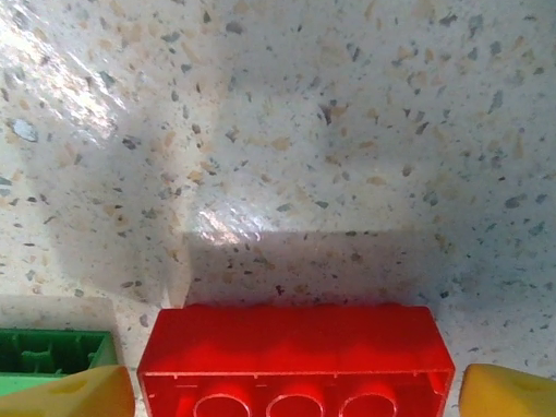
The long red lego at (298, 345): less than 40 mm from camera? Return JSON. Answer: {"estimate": false}
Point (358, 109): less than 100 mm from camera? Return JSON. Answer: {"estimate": true}
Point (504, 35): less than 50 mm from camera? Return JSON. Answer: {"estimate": false}
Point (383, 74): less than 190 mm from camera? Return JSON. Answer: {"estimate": true}
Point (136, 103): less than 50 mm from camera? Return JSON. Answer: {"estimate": false}
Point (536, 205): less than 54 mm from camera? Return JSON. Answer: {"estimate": false}
